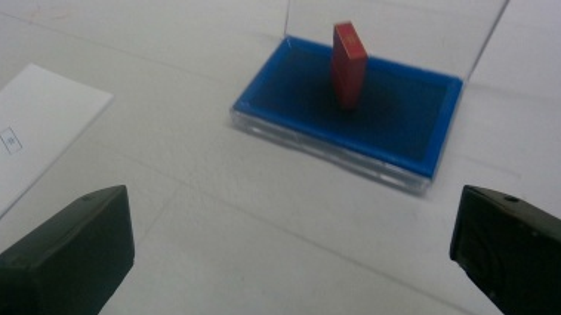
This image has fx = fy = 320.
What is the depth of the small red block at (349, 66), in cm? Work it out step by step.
True size ~ 5.0 cm
Edge pixels: (349, 22), (349, 108)
Size in pixels = 108 - 22 = 86 px
Distance from the camera = focal length * true size / size in pixels = 320 * 5.0 / 86 = 18.6 cm
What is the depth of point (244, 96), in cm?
22.4
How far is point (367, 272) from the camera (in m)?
0.172
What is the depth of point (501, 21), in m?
0.261
